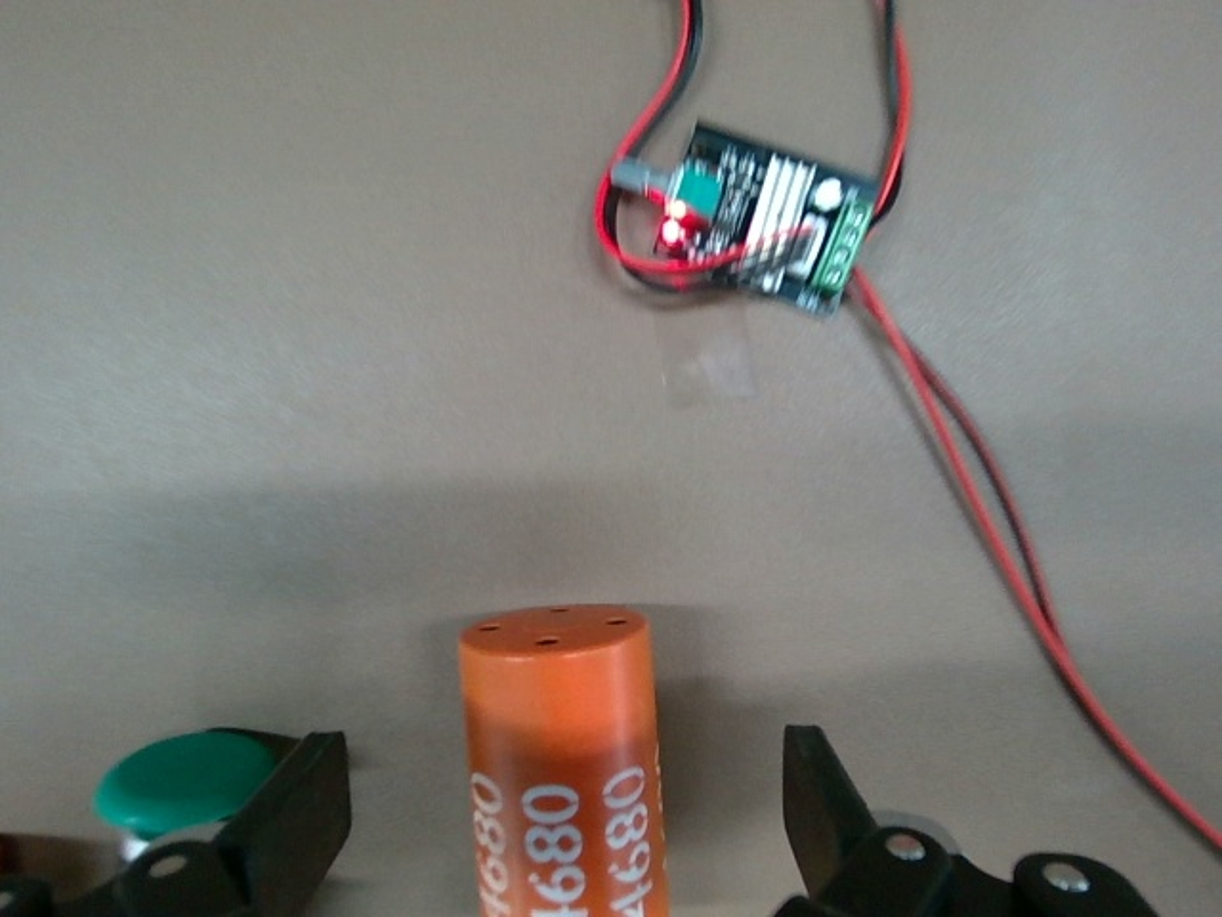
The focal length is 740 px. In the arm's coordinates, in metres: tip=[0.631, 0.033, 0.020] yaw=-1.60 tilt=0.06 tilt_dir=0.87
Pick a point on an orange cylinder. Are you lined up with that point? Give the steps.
Orange cylinder: at (558, 679)
Spot straight below the gripper: (570, 746)
Gap right in the image ≈ -0.001 m
Gap up in the image ≈ 0.020 m
Image right, in the arm's axes = (cos(yaw), sin(yaw)) = (cos(-1.60), sin(-1.60)) = (-0.029, -1.000)
Image up, in the arm's axes = (-sin(yaw), cos(yaw)) = (1.000, -0.029)
Move = gap right × image right + gap up × image up = -0.001 × (-0.029, -1.000) + 0.020 × (1.000, -0.029) = (0.020, 0.000) m
Target = tip + move = (0.631, 0.033) + (0.020, 0.000) = (0.651, 0.033) m
Distance to move = √(0.020² + 0.000²) = 0.02000 m
Lined up (within 0.02 m)? 0.02000 ≥ 0.02, so no
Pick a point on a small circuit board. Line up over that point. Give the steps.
Small circuit board: at (799, 211)
Spot straight below the gripper: (570, 746)
Gap right in the image ≈ 0.056 m
Gap up in the image ≈ 0.123 m
Image right, in the arm's axes = (cos(yaw), sin(yaw)) = (cos(-1.60), sin(-1.60)) = (-0.029, -1.000)
Image up, in the arm's axes = (-sin(yaw), cos(yaw)) = (1.000, -0.029)
Move = gap right × image right + gap up × image up = 0.056 × (-0.029, -1.000) + 0.123 × (1.000, -0.029) = (0.121, -0.060) m
Target = tip + move = (0.631, 0.033) + (0.121, -0.060) = (0.752, -0.027) m
Distance to move = √(0.121² + (-0.060)²) = 0.135 m
Lined up to begin with (within 0.02 m)? 0.135 ≥ 0.02, so no
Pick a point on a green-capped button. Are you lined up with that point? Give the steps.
Green-capped button: at (184, 782)
Spot straight below the gripper: (570, 746)
Gap right in the image ≈ -0.097 m
Gap up in the image ≈ -0.014 m
Image right, in the arm's axes = (cos(yaw), sin(yaw)) = (cos(-1.60), sin(-1.60)) = (-0.029, -1.000)
Image up, in the arm's axes = (-sin(yaw), cos(yaw)) = (1.000, -0.029)
Move = gap right × image right + gap up × image up = -0.097 × (-0.029, -1.000) + (-0.014) × (1.000, -0.029) = (-0.011, 0.097) m
Target = tip + move = (0.631, 0.033) + (-0.011, 0.097) = (0.620, 0.130) m
Distance to move = √((-0.011)² + 0.097²) = 0.098 m
Lined up (within 0.02 m)? 0.098 ≥ 0.02, so no
